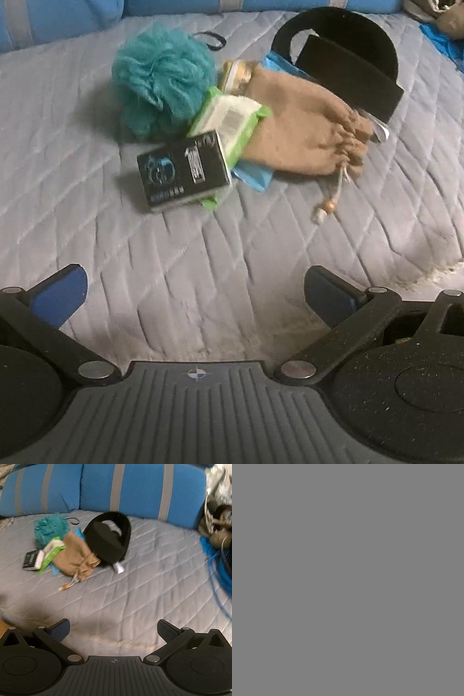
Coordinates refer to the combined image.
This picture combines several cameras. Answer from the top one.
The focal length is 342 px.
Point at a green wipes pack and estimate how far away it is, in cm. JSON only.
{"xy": [232, 118], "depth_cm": 30.7}
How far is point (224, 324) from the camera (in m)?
0.250
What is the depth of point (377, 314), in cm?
7.9
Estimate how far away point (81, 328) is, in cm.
24.7
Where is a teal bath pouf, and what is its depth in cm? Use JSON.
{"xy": [163, 81], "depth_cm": 30.2}
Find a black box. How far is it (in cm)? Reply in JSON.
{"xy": [183, 171], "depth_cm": 28.4}
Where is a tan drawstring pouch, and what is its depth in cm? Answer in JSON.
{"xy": [310, 132], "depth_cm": 31.2}
